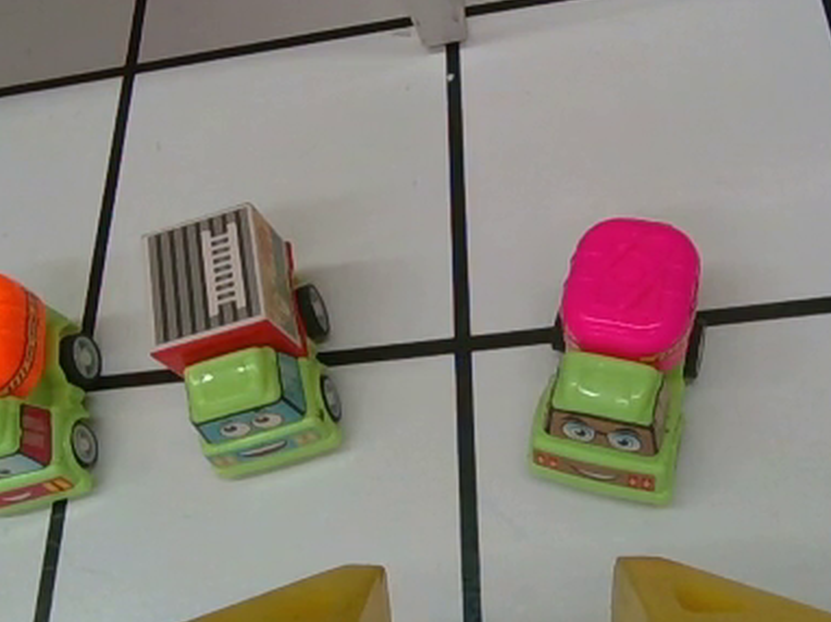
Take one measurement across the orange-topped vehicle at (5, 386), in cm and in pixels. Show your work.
Actual size ≈ 5.5 cm
Endpoints: (5, 277), (5, 512)
Apparent size = 512 - 277 = 235 px
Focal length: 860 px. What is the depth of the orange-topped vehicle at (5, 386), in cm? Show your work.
Distance from the camera = focal length * actual size / apparent size = 860 * 5.5 / 235 = 20.1 cm
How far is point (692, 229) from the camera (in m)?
0.202
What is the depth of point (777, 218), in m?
0.199
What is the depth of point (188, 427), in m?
0.207
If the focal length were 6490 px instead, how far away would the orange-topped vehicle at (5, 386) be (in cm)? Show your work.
Distance from the camera = focal length * actual size / apparent size = 6490 * 5.5 / 235 = 151.9 cm
